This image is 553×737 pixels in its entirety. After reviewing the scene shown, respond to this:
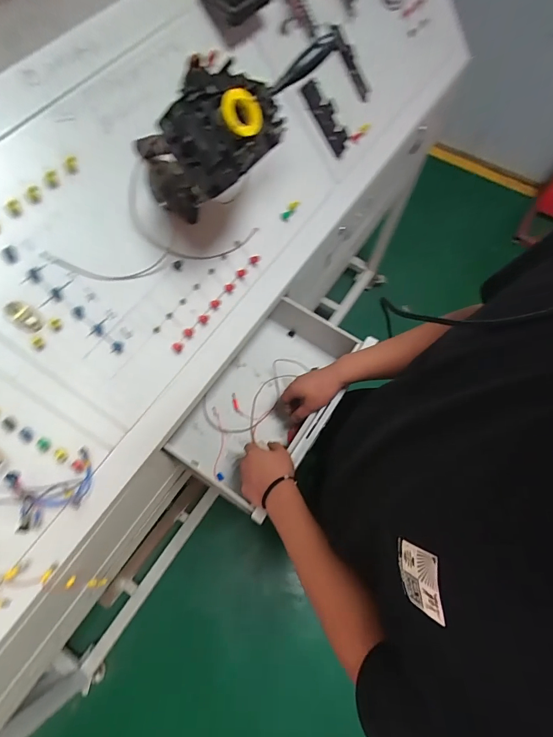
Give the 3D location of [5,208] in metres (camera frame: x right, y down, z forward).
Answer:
(-0.335, -0.195, 0.455)

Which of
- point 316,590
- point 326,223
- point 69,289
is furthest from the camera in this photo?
point 326,223

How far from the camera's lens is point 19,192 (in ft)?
1.518

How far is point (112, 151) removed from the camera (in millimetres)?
530

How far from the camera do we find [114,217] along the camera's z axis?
54.2cm

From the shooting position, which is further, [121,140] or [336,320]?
[336,320]

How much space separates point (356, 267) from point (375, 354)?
4.602 feet

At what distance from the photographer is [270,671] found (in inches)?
41.93

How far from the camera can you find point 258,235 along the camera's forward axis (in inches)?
26.61

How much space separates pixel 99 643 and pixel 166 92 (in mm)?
1506

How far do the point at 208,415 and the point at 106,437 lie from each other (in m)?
0.251

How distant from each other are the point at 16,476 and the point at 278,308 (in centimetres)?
53.6

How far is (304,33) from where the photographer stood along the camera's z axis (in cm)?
73.0

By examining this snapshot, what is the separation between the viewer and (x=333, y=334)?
737 mm

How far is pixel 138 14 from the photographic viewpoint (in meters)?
0.573

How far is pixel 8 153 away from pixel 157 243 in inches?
7.75

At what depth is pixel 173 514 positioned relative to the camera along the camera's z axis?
1309 mm

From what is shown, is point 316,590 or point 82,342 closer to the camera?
point 316,590

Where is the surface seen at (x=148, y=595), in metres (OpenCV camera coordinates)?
(-0.457, 0.808, 1.235)

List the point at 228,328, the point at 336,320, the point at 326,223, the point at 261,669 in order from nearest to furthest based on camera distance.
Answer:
the point at 326,223
the point at 228,328
the point at 261,669
the point at 336,320

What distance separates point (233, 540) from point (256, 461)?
0.930m

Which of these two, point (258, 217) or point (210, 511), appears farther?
point (210, 511)

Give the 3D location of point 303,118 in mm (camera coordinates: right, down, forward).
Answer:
(50, -476, 734)
